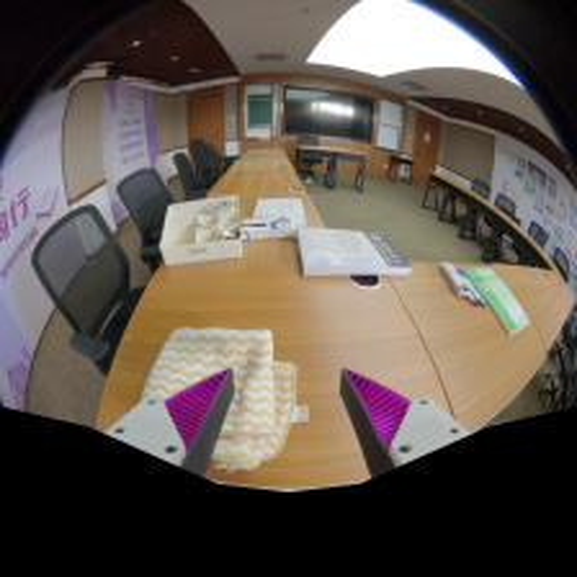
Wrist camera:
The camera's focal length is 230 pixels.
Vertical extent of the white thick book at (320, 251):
0.03 metres
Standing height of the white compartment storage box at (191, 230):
0.11 metres
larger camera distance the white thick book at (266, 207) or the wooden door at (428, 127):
the wooden door
